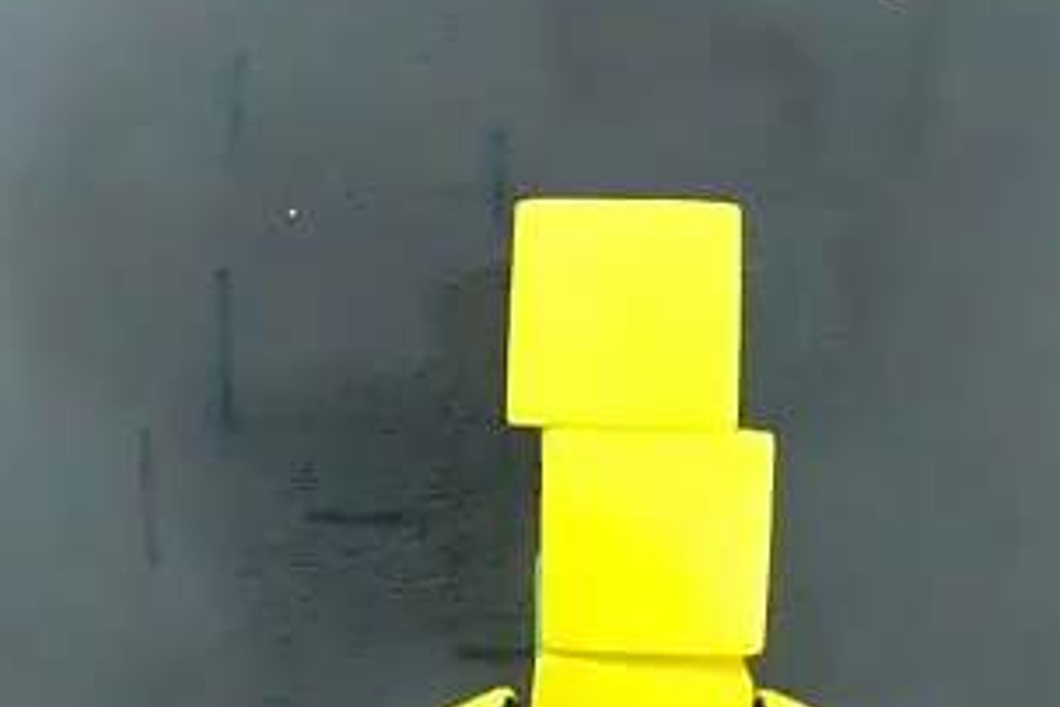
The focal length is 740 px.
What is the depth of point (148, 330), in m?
0.189
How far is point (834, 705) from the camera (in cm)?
18.6
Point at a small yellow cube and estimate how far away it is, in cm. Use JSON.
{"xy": [648, 519], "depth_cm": 9.7}
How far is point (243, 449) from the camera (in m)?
0.189
